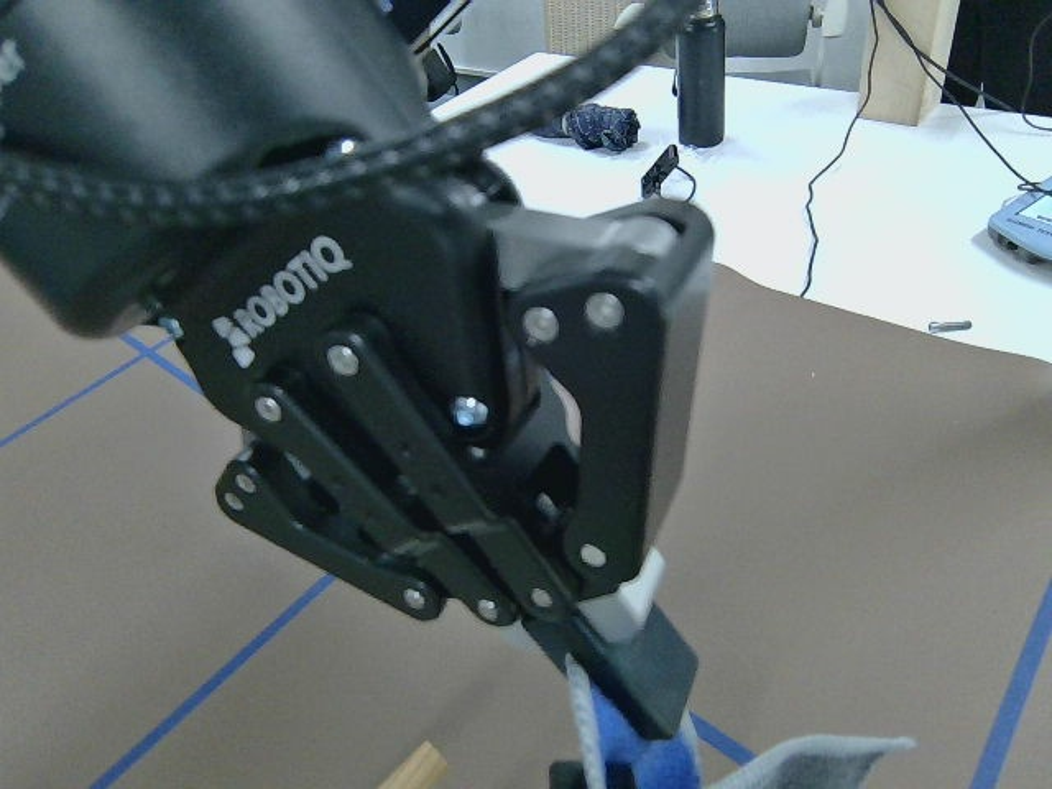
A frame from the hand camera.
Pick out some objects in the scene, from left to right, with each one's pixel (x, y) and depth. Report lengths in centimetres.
1. black cloth bundle: [590, 125]; 121.8 cm
2. black bottle: [701, 46]; 109.4 cm
3. wooden block: [903, 94]; 111.6 cm

